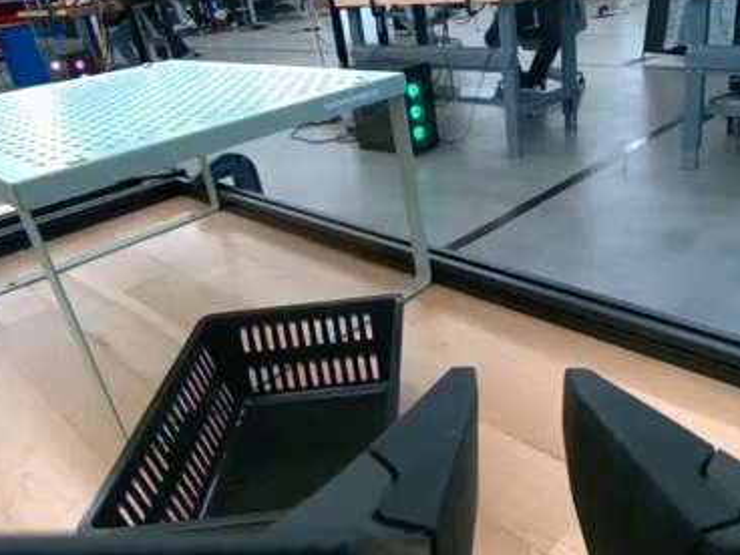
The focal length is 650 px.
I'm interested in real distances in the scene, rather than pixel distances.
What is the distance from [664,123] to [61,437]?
387.0cm

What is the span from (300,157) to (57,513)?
3605mm

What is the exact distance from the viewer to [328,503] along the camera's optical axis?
0.06 meters

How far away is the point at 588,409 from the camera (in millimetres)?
87

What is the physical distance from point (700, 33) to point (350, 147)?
6.755ft

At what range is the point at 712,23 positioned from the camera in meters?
2.44

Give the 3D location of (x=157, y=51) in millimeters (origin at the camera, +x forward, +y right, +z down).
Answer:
(4506, -1356, -1473)

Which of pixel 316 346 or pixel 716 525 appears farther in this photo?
pixel 316 346

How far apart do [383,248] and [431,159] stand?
3.17 m

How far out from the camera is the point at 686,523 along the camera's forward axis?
5.8cm

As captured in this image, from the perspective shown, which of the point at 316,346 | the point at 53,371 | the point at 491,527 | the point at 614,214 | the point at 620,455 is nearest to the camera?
the point at 620,455

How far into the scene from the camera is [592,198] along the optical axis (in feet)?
9.22

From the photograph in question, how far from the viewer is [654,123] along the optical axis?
11.967 feet

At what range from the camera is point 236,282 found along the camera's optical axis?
1.786ft

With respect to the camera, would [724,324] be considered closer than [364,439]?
No

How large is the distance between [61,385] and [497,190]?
2766 millimetres

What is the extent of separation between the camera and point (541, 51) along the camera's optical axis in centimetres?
321.7

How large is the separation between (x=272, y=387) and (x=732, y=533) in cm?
34.2

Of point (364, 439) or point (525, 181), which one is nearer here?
point (364, 439)

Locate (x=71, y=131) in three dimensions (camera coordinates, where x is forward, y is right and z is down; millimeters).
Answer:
(380, -159, -79)

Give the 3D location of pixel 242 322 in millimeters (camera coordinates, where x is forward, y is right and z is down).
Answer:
(371, -68, 25)

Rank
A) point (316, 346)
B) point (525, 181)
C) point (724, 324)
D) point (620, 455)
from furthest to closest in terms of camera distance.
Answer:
point (525, 181) → point (724, 324) → point (316, 346) → point (620, 455)

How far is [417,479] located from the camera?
67 millimetres
